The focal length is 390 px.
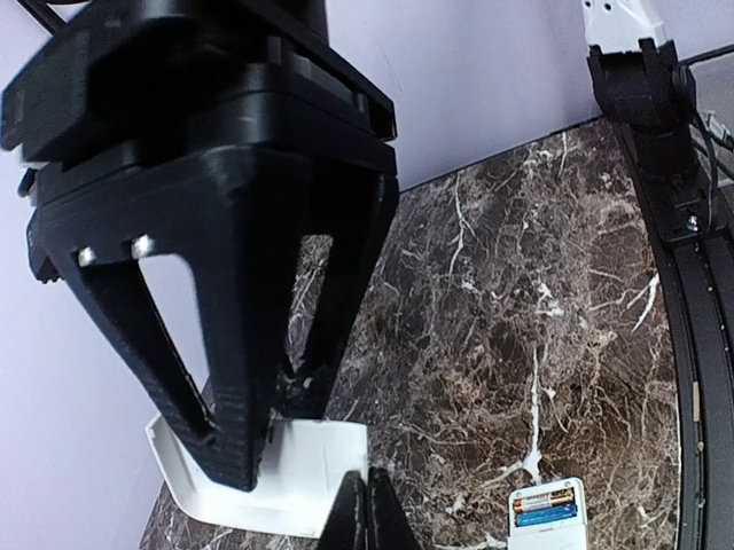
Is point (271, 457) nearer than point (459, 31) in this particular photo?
Yes

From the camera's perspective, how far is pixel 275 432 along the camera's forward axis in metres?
0.085

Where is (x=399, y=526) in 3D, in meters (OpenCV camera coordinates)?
(0.008, 0.048, 0.065)

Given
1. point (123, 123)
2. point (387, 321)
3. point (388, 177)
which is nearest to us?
point (123, 123)

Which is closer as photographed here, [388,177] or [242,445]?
[242,445]

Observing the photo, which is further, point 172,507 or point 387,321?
point 172,507

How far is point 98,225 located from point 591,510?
29.8 centimetres

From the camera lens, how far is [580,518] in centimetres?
19.1

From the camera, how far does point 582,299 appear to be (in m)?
0.308

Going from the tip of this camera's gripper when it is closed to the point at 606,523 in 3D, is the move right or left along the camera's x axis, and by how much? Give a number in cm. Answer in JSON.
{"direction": "right", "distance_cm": 16.1}

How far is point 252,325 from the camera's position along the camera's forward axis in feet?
0.200

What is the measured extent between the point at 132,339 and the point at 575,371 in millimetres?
304

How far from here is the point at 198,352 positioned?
0.720m

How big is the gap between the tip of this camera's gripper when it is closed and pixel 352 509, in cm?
2.2

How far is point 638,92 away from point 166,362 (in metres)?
0.342

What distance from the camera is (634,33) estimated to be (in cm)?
20.3

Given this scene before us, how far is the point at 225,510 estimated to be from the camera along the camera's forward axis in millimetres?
89

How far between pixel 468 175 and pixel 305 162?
0.525m

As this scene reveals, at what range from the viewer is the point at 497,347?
340 mm

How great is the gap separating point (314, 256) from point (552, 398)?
18.05 inches

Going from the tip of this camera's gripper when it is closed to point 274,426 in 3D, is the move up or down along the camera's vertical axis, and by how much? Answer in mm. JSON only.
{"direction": "up", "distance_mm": 19}

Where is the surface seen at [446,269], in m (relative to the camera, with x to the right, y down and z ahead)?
(0.104, -0.007, 0.451)

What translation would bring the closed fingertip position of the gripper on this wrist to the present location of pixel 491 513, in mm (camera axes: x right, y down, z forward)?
(98, 124, 154)

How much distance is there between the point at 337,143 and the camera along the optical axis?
74mm

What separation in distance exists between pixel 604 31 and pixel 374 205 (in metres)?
0.278

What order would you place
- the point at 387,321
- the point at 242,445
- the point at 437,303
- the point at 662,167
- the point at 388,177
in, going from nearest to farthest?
1. the point at 242,445
2. the point at 388,177
3. the point at 662,167
4. the point at 437,303
5. the point at 387,321

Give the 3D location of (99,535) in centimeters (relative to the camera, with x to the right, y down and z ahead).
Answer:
(-44.4, 44.6, 47.0)
